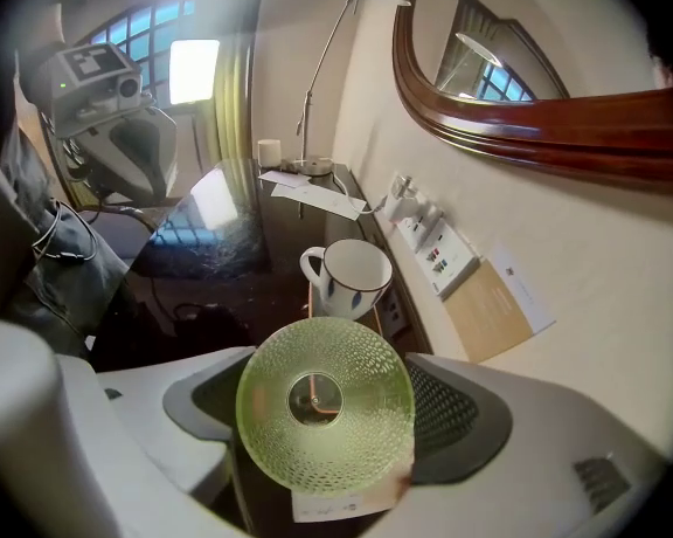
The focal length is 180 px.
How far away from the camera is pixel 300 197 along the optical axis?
0.469 meters

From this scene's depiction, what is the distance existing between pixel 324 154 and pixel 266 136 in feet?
1.430

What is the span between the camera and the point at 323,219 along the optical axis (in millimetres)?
418

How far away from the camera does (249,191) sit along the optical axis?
0.455 m

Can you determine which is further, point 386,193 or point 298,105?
point 298,105

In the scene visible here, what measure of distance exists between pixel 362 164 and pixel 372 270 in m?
0.535

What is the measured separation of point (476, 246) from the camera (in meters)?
0.189

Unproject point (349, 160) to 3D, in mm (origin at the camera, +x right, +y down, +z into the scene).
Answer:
(65, -496, 729)

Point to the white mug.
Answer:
(351, 277)

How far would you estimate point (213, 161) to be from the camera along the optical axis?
3.550 ft

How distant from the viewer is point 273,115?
89.9cm

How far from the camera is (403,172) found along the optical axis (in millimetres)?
339

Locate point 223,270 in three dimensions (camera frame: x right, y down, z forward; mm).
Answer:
(-196, 4, 274)

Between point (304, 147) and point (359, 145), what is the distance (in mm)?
219

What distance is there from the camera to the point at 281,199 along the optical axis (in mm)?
447

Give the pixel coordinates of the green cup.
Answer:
(325, 404)

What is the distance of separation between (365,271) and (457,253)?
0.438 feet

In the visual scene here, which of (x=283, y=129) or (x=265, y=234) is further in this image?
(x=283, y=129)
